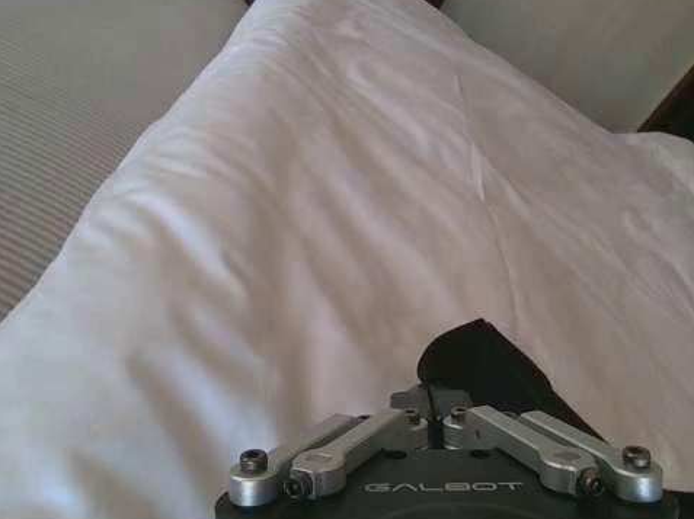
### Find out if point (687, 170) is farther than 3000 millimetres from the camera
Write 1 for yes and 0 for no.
0

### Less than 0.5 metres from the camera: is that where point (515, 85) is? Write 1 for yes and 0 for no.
0

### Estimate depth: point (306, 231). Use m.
0.429 metres.

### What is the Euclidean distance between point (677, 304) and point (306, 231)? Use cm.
53.8 centimetres.

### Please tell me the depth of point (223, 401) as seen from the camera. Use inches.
10.6 inches.

